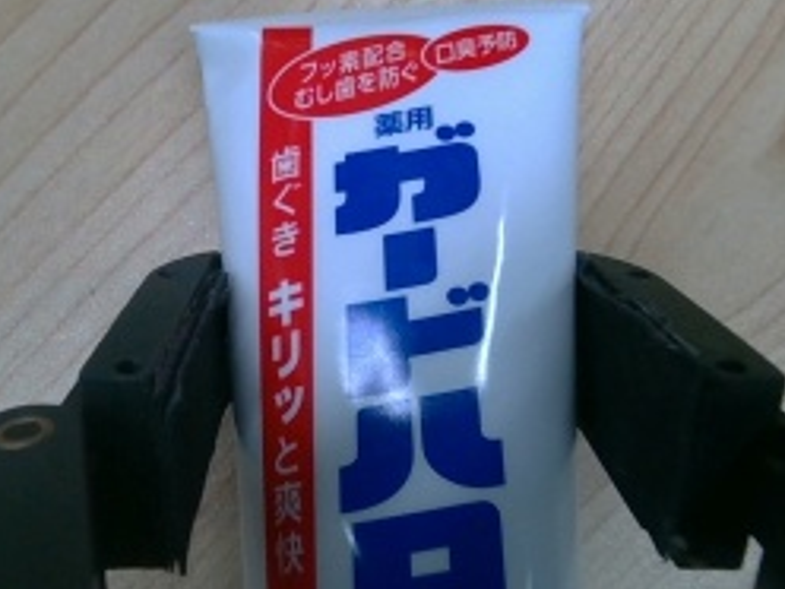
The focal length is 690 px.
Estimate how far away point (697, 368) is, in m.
0.07
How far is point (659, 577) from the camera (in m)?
0.11
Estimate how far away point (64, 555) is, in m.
0.05
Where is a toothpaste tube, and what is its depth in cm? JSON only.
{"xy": [394, 115], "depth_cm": 9.4}
